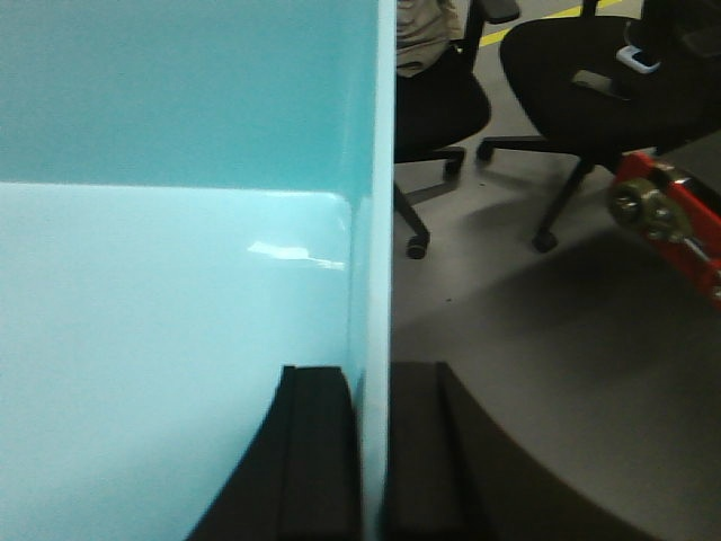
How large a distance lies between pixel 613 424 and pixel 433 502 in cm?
138.1

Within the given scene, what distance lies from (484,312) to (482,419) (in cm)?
142.3

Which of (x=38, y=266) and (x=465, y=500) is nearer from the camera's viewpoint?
(x=465, y=500)

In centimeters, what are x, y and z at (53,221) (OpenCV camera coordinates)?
(-12.7, -1.2, 23.5)

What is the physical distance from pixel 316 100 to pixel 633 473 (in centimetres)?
129.1

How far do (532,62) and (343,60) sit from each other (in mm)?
1302

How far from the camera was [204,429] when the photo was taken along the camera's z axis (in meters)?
0.204

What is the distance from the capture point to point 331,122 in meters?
0.221

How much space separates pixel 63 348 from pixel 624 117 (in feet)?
4.207

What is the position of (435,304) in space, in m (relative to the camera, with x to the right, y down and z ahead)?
(0.200, 0.142, 1.490)

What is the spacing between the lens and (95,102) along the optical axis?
21.1 centimetres

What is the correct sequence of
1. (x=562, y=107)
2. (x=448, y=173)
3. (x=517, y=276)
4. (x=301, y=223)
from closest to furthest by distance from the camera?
(x=301, y=223)
(x=562, y=107)
(x=517, y=276)
(x=448, y=173)

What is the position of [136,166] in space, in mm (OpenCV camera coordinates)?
(-92, -35, 232)

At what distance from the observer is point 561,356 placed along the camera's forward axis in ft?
4.582

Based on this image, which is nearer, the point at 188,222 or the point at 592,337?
the point at 188,222

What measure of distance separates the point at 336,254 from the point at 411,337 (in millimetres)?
1208

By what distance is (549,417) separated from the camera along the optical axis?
1294mm

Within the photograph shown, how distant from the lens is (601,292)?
1.523 m

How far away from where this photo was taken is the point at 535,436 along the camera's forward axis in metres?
1.270

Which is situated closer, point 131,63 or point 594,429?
point 131,63

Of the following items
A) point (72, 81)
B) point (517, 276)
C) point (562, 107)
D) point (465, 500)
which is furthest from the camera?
point (517, 276)

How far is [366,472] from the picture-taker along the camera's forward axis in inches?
3.39

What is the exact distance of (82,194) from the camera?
241mm
